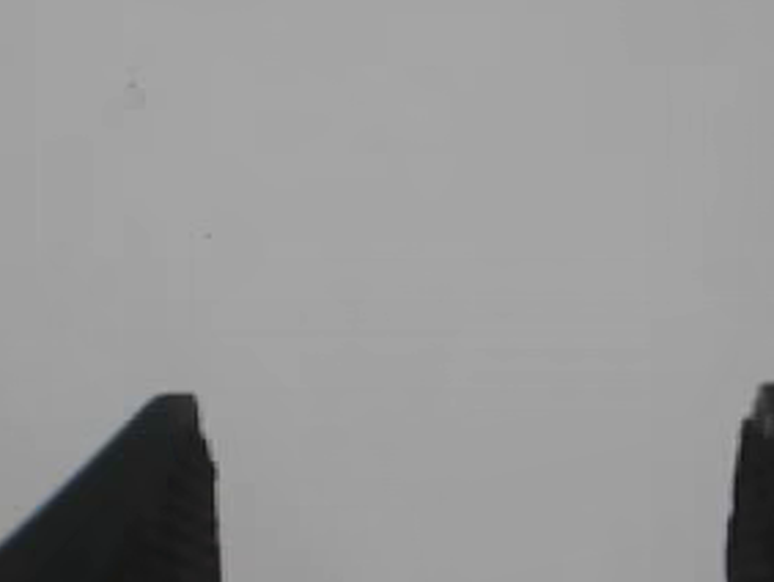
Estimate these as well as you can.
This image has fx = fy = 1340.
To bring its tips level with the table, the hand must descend 0.224 m.
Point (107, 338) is 0.000 m above the table.
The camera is 0.336 m above the table.
